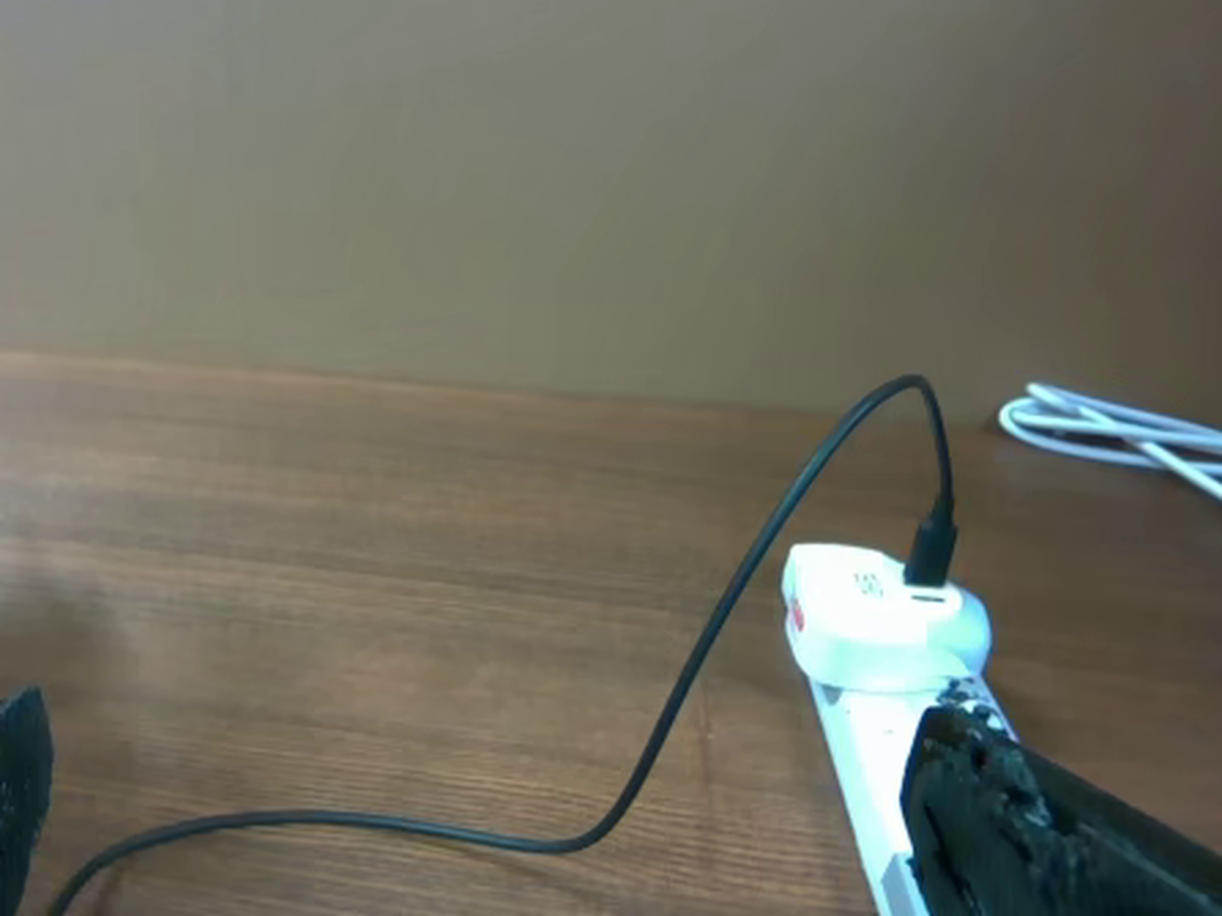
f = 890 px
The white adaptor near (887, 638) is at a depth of 0.324 m.
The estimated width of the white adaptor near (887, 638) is 0.051 m.
